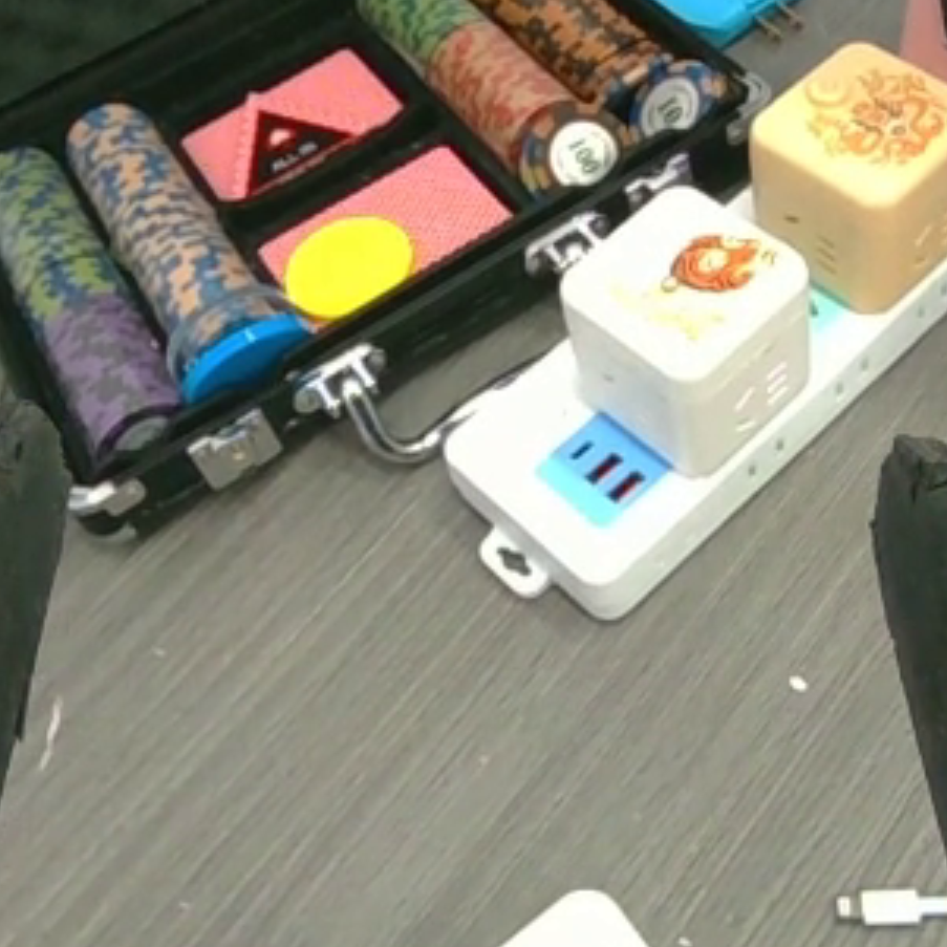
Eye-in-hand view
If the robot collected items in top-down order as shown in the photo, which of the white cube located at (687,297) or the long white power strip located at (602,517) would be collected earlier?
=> The white cube.
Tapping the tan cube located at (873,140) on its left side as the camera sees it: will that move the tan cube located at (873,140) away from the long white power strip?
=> Yes.
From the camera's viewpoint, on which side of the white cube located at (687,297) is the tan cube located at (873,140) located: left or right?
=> Right.
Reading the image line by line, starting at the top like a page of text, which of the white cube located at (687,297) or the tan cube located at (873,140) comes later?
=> The white cube.
